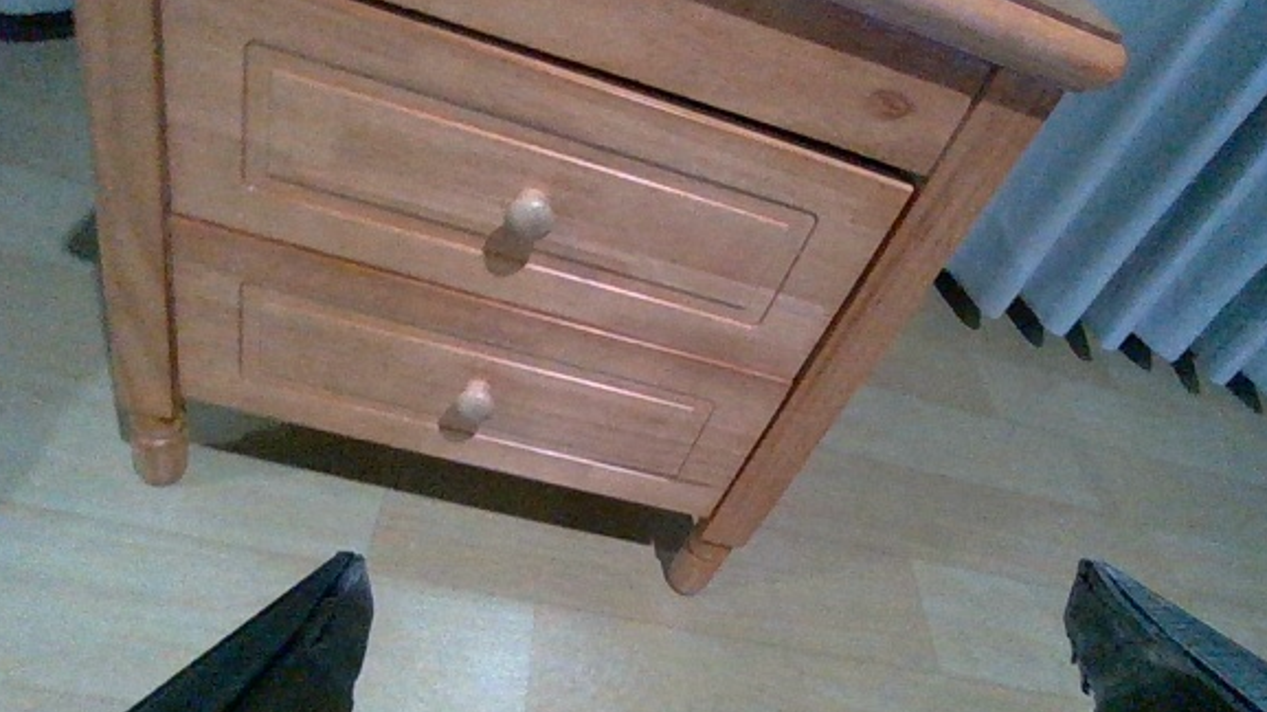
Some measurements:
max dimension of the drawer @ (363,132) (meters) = 0.36
